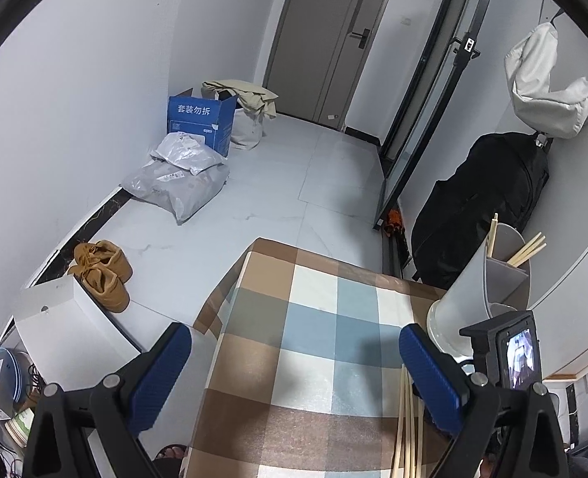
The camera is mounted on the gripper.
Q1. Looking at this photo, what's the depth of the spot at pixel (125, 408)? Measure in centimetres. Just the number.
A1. 5.0

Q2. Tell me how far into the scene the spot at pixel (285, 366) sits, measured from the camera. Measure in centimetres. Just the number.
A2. 23.0

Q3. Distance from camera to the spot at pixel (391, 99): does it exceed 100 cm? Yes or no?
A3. Yes

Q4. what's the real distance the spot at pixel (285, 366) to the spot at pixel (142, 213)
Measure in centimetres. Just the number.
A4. 89.5

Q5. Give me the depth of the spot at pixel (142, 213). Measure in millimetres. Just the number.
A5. 868

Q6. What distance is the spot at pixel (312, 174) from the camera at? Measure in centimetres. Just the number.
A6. 142.3

